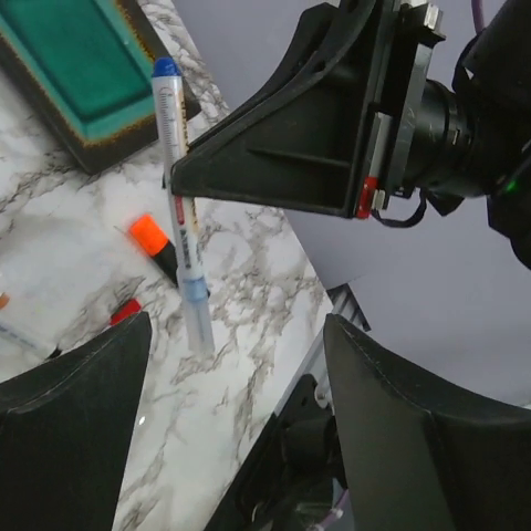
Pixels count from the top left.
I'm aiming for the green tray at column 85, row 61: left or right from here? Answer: left
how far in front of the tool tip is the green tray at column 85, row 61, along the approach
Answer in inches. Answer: 13.2 in
